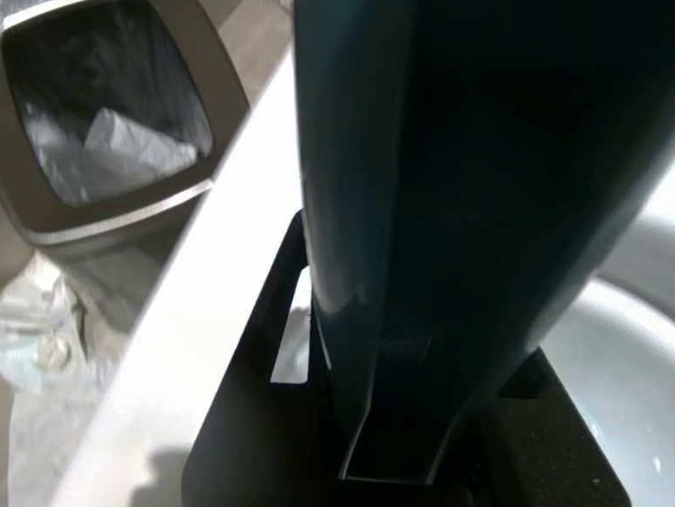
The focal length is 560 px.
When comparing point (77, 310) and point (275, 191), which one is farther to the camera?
point (77, 310)

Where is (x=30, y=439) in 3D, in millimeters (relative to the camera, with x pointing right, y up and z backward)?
(-321, -195, -568)

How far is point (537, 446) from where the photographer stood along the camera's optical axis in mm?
76

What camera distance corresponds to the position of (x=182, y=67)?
44.4cm

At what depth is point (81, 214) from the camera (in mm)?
364

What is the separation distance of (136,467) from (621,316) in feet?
0.77

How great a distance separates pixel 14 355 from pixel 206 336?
0.51 m

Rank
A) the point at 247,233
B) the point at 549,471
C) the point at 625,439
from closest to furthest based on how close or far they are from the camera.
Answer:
the point at 549,471, the point at 247,233, the point at 625,439

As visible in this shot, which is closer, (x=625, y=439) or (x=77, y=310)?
(x=625, y=439)

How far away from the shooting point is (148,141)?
1.706 ft

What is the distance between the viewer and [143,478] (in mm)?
180

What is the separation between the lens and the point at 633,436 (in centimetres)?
31.3

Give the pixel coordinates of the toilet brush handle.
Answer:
(476, 154)

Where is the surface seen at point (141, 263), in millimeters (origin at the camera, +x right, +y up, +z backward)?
(-153, -7, -429)

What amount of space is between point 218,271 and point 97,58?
0.37 m

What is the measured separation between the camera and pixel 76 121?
512 millimetres

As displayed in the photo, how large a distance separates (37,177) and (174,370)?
0.24 metres

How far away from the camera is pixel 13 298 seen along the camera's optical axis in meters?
0.61
